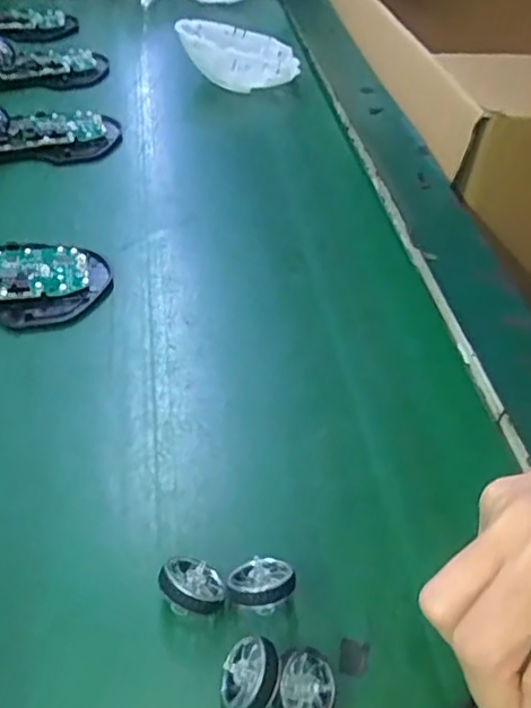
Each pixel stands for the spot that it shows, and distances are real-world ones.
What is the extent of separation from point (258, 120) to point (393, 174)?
15.0 cm

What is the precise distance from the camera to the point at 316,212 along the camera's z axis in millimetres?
477

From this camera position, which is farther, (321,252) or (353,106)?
(353,106)

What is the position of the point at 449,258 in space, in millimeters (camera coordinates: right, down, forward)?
(119, -62, 424)

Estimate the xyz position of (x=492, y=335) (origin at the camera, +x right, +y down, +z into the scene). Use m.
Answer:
(0.131, -0.010, 0.374)

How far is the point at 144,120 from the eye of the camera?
0.542m

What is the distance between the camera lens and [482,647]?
0.625ft

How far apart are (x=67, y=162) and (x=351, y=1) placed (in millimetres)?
523

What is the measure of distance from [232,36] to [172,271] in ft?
1.168

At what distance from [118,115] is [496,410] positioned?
400 millimetres

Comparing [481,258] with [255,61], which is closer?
[481,258]

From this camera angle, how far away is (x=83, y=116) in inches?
20.74

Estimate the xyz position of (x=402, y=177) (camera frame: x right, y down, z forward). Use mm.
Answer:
(104, -134, 498)

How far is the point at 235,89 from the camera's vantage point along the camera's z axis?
61.4cm

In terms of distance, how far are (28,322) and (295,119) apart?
0.346 meters

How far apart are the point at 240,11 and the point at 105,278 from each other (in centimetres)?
58.5

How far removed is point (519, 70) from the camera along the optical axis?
0.684m

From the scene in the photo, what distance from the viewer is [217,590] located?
0.772ft

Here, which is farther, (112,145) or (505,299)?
(112,145)

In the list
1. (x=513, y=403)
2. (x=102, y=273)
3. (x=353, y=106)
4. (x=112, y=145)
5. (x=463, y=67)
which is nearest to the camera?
(x=513, y=403)

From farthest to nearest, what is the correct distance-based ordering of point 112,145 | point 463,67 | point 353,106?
point 463,67
point 353,106
point 112,145

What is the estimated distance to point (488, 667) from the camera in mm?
189

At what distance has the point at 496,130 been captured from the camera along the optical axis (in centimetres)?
50.3
